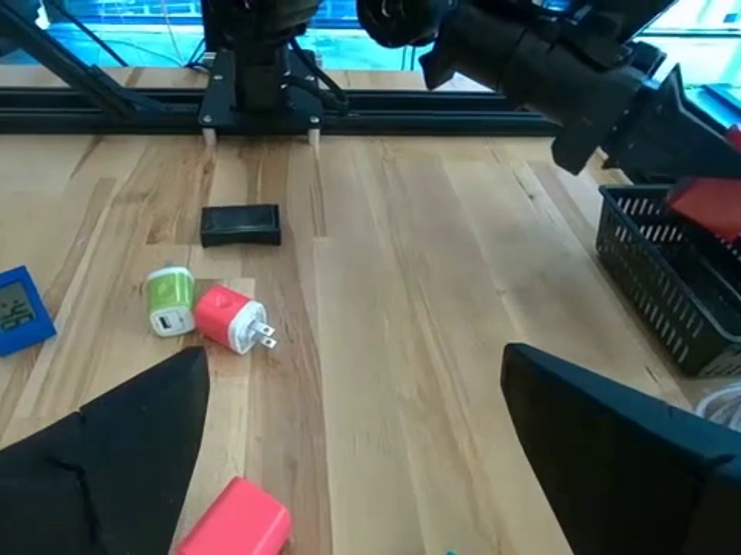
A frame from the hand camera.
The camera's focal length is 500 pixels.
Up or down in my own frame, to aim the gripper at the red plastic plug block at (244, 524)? Down
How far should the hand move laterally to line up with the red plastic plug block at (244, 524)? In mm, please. Left: 42 mm
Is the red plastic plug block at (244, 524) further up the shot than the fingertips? Nope
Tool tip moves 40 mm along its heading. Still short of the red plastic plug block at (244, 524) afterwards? Yep
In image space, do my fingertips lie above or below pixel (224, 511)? Above
